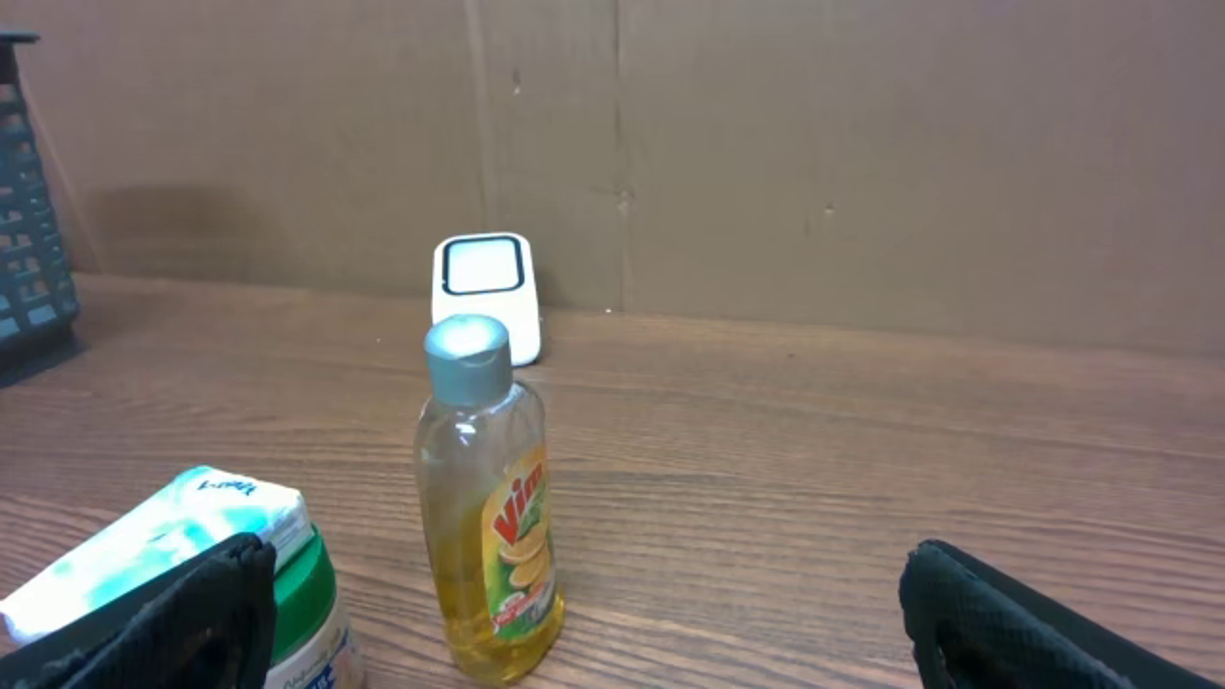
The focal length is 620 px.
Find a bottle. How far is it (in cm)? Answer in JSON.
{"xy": [483, 469], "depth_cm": 23.4}
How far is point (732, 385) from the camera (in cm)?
51.1
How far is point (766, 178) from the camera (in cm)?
56.5
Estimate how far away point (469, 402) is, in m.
0.23
